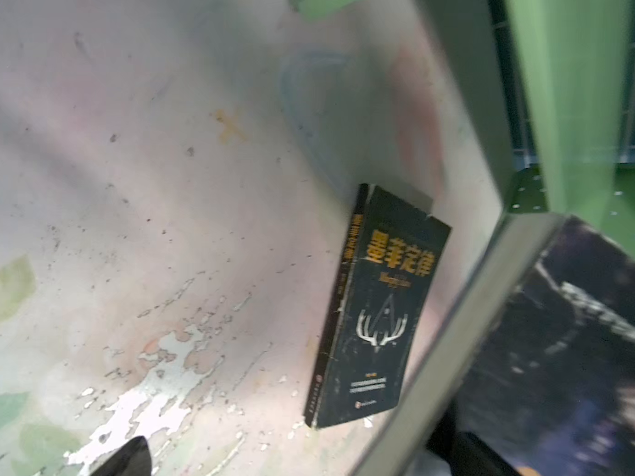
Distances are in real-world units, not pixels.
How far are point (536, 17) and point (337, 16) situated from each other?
0.13 metres

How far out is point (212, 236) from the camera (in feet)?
0.62

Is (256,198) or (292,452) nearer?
(256,198)

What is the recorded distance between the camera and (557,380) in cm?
9.9

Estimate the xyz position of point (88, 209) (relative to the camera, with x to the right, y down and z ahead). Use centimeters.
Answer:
(-10.9, -1.3, 14.2)

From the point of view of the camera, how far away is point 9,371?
12.7 centimetres

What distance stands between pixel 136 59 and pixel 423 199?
30.1cm

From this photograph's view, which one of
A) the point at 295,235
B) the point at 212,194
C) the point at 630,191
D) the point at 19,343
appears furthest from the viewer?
the point at 630,191

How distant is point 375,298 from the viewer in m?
0.30

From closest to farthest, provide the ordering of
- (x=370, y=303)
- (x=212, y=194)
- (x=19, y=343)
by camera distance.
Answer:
(x=19, y=343), (x=212, y=194), (x=370, y=303)

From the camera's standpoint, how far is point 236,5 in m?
0.18

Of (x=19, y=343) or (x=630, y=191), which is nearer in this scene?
(x=19, y=343)

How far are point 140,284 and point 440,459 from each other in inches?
6.22

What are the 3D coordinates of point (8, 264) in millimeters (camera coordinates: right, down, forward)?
(-133, 10, 124)

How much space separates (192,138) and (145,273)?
0.07 meters

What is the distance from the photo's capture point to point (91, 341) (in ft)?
0.49

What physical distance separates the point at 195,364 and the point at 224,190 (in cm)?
10.6

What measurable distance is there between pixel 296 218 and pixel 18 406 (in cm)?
18.3

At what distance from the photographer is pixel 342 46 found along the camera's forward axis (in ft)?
0.80

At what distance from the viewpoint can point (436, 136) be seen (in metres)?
0.36

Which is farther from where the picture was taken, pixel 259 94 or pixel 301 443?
pixel 301 443

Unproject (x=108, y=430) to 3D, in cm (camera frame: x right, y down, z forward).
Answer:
(-11.8, 10.1, 15.7)

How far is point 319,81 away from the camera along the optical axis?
0.765 ft
